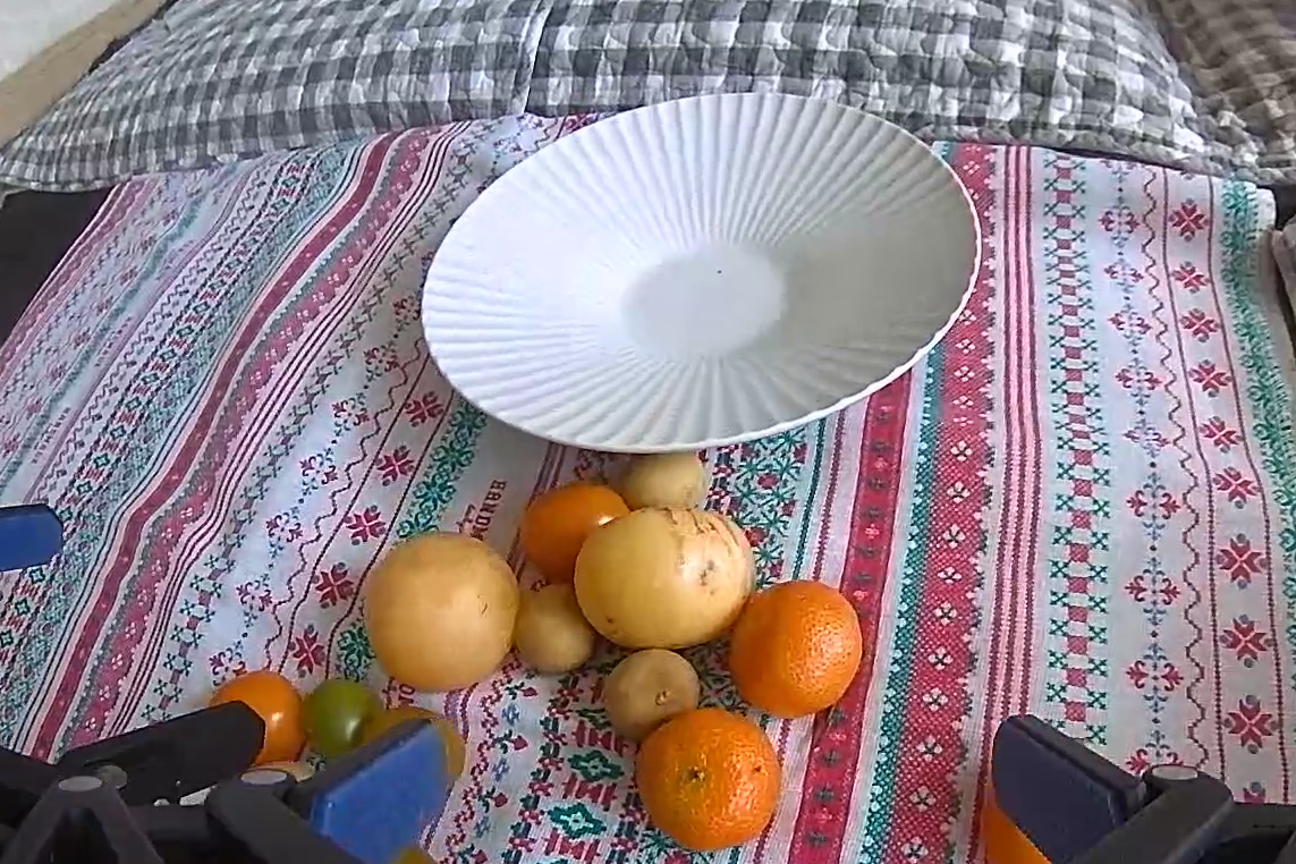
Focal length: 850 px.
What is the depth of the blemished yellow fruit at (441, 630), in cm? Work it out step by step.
True span ≈ 4.8 cm
Endpoints: (441, 533), (441, 691)
Span in the image = 691 - 533 = 158 px
Distance from the camera = focal length · true span / span in the image = 850 · 4.8 / 158 = 25.8 cm
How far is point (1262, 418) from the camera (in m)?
0.266
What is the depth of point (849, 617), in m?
0.225
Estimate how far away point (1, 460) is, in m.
0.371
